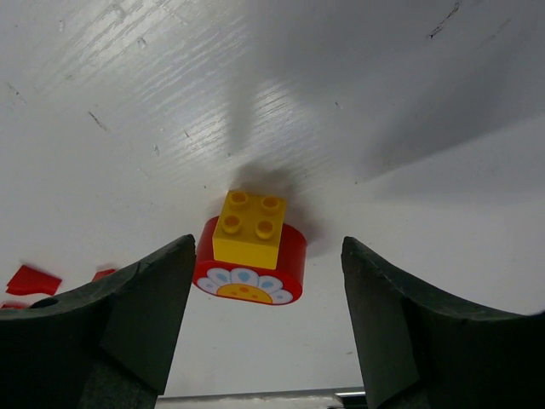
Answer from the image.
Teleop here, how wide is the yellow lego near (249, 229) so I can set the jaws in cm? The yellow lego near (249, 229): about 3.1 cm.
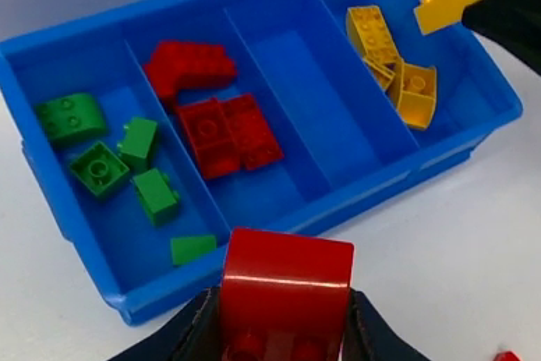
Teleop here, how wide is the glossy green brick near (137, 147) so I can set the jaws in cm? The glossy green brick near (137, 147): about 2.5 cm.
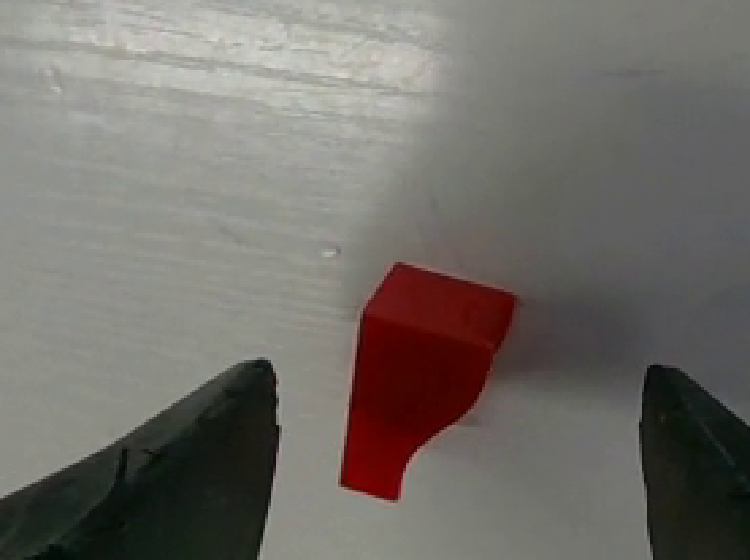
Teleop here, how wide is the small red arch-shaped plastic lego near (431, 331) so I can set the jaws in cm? The small red arch-shaped plastic lego near (431, 331): about 1.7 cm.
